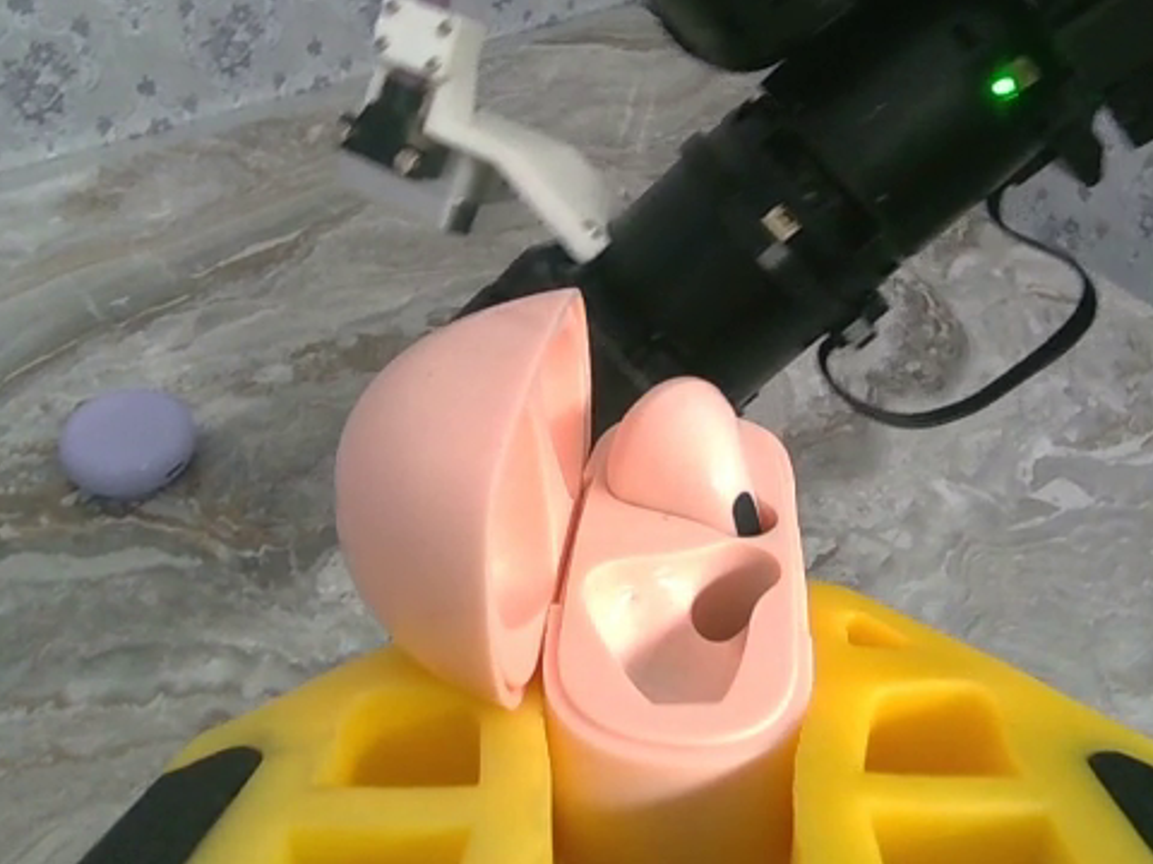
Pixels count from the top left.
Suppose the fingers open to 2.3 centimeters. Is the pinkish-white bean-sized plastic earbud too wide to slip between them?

no

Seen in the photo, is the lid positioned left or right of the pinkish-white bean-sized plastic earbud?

left

